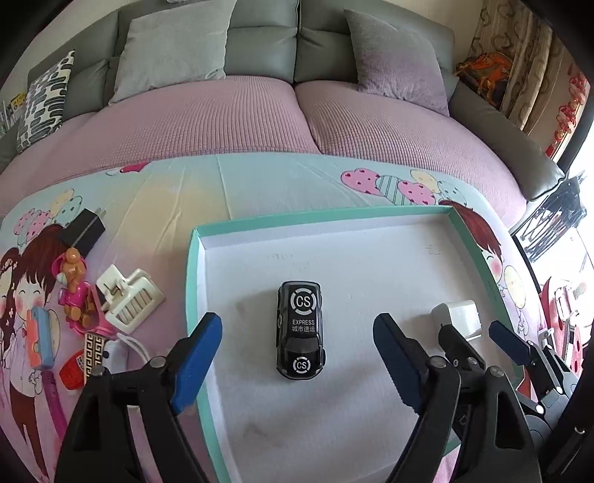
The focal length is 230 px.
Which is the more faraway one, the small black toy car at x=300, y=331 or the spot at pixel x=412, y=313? The spot at pixel x=412, y=313
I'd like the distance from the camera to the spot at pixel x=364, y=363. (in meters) Around 0.160m
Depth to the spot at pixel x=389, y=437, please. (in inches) Around 5.0in
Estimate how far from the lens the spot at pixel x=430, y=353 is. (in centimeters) Around 16.5cm
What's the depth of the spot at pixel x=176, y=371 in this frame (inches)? Around 2.7in
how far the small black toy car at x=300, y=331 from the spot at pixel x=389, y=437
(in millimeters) Around 120mm
